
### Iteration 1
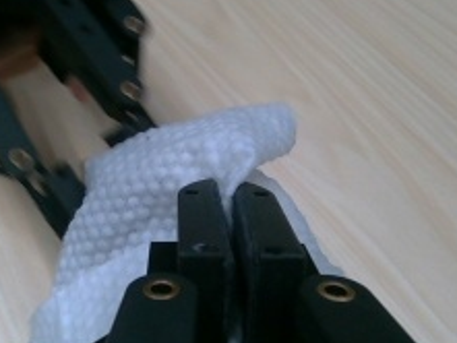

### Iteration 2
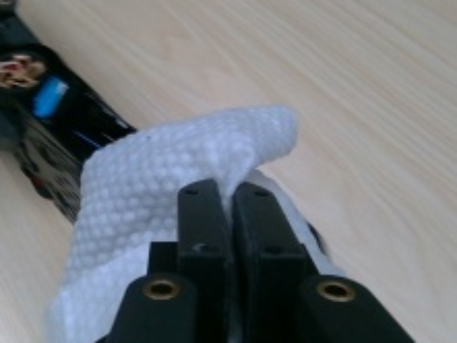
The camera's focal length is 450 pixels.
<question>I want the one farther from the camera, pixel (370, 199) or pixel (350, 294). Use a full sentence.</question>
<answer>As for pixel (370, 199) and pixel (350, 294), the farther away is pixel (370, 199).</answer>
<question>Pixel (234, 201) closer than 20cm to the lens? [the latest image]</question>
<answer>Yes</answer>
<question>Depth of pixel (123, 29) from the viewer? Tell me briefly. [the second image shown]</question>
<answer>Pixel (123, 29) appears at a camera distance of 26.6cm.</answer>
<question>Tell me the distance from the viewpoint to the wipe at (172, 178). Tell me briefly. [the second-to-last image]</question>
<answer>The camera depth at the wipe at (172, 178) is 9.8cm.</answer>
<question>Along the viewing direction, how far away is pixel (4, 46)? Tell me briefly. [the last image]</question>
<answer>The depth of pixel (4, 46) is 15.7cm.</answer>
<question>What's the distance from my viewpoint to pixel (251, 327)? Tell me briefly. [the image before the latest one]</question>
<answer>The estimated depth of pixel (251, 327) from the camera is 7.4cm.</answer>
